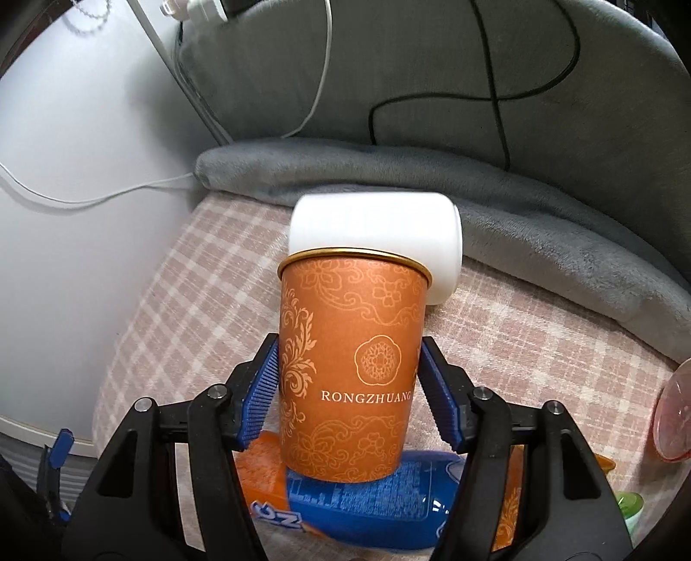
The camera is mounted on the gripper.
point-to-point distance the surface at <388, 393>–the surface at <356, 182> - 14.6 centimeters
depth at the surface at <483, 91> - 10.2 centimeters
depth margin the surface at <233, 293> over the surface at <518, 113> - 11.4 centimeters
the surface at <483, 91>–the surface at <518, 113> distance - 2.2 centimeters
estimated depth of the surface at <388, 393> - 8.7 centimeters
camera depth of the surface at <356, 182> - 18.5 centimeters
